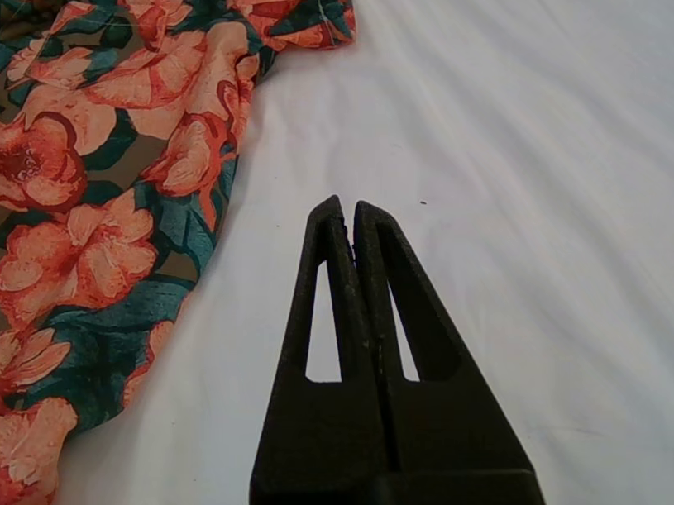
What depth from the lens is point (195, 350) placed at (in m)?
0.290

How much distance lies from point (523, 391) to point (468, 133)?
181 millimetres

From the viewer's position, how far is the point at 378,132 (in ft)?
1.230

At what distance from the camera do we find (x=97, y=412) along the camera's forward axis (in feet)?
0.815

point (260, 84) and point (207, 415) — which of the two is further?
point (260, 84)

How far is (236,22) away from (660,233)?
1.054 ft

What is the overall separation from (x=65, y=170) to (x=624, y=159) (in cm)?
37.7

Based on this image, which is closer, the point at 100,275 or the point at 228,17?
the point at 100,275

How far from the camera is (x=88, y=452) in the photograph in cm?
26.1

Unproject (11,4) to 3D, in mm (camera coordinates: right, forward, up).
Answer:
(-262, 401, 199)

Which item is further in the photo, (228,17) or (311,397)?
(228,17)

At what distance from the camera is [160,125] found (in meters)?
0.366

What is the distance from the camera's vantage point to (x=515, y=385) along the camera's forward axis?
0.280 meters

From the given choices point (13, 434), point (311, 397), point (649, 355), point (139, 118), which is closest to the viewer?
point (311, 397)

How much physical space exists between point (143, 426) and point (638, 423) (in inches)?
9.84

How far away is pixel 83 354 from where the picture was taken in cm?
25.4

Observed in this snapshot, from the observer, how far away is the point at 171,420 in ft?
0.889

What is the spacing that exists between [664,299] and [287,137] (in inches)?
10.06

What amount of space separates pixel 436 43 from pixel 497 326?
0.793ft

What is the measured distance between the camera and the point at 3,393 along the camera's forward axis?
0.779ft

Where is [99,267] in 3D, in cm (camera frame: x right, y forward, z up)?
(-13.6, 29.4, -0.9)

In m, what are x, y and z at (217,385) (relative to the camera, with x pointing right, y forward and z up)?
(-0.065, 0.280, -0.071)

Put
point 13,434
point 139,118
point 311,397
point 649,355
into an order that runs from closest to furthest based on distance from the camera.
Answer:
point 311,397 → point 13,434 → point 649,355 → point 139,118
